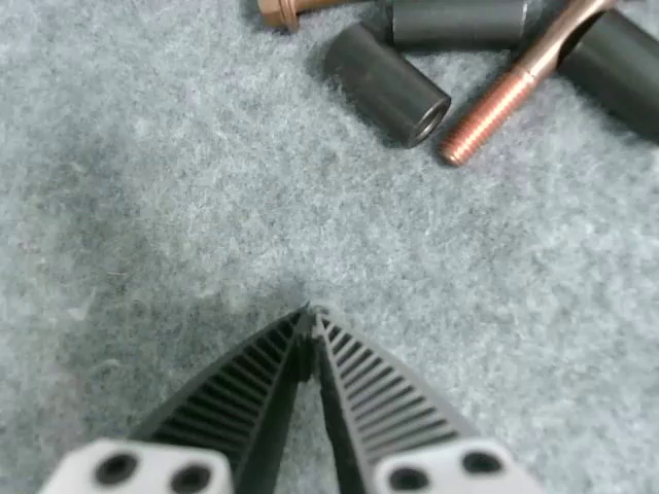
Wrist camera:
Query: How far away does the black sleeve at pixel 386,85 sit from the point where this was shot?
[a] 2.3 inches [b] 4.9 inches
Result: [b] 4.9 inches
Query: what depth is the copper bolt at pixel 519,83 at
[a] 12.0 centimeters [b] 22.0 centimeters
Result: [a] 12.0 centimeters
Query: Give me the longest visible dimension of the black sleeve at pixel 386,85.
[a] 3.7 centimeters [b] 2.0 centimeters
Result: [a] 3.7 centimeters
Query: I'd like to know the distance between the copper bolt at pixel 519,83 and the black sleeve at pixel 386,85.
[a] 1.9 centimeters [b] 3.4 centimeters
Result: [b] 3.4 centimeters
